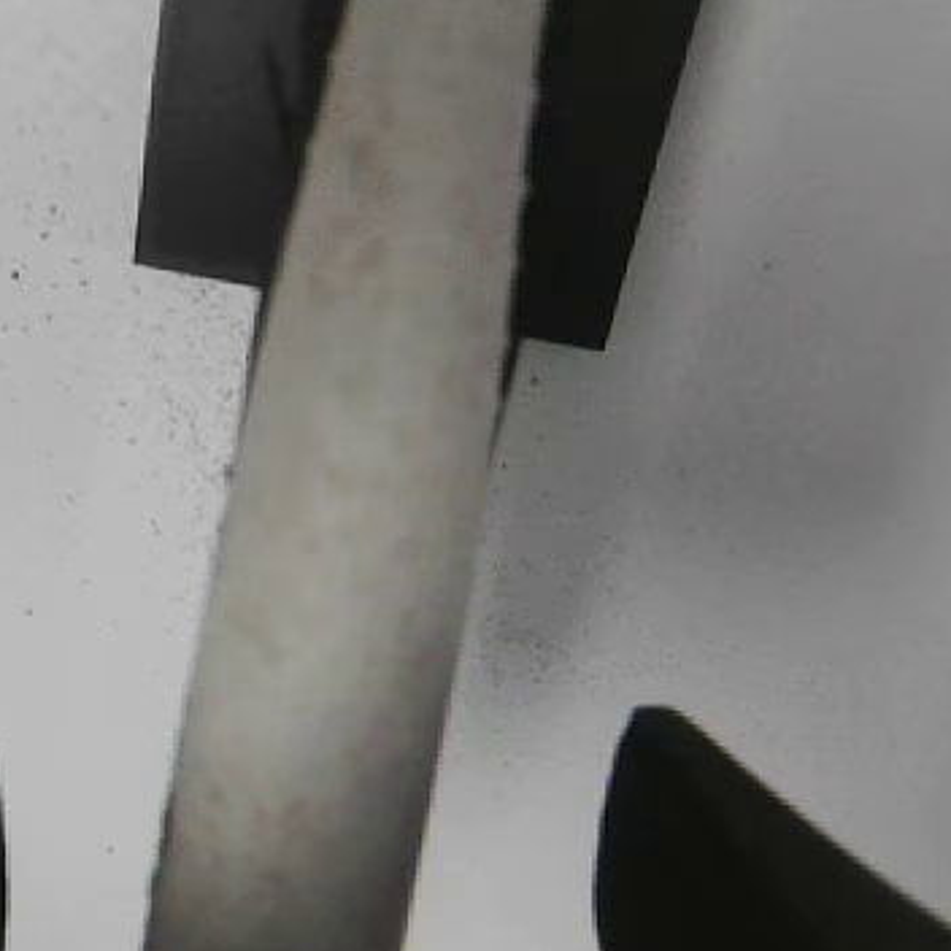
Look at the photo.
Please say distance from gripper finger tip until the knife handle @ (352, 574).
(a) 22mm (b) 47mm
b
